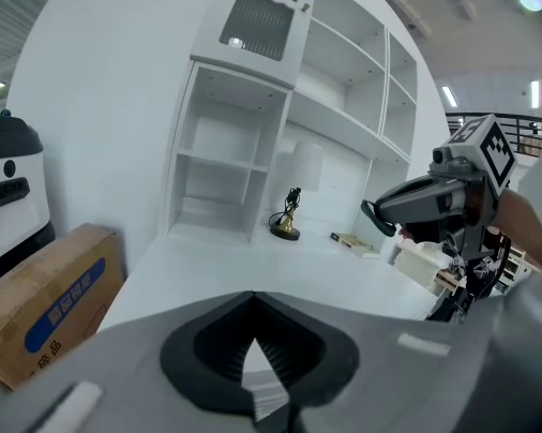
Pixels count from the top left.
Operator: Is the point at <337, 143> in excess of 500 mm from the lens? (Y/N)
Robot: Y
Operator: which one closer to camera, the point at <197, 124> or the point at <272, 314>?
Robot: point at <272, 314>
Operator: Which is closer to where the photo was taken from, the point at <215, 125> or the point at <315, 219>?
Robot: point at <215, 125>
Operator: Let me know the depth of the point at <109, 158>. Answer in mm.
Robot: 452
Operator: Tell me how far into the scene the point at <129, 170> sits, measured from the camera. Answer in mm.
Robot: 498
